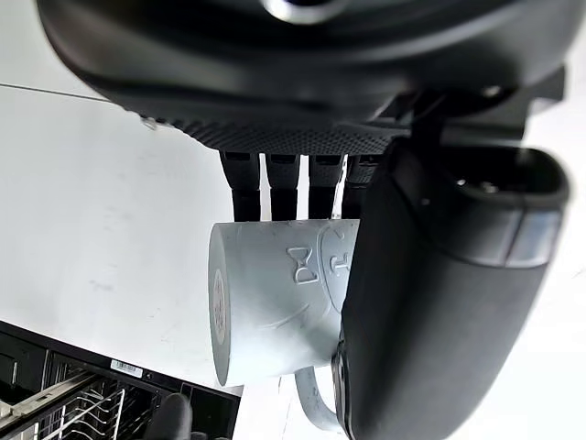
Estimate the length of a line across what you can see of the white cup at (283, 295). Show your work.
Actual size ≈ 6.3 cm
Edge pixels: (283, 222), (283, 374)
Size in pixels = 374 - 222 = 152 px
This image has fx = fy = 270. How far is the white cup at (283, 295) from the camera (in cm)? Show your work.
Distance = focal length × actual size / size in pixels = 270 × 6.3 / 152 = 11.2 cm
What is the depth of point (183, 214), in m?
0.43
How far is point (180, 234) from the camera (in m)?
0.43
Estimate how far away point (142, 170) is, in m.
0.44
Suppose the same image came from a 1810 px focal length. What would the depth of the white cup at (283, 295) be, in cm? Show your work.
Distance = focal length × actual size / size in pixels = 1810 × 6.3 / 152 = 75.0 cm
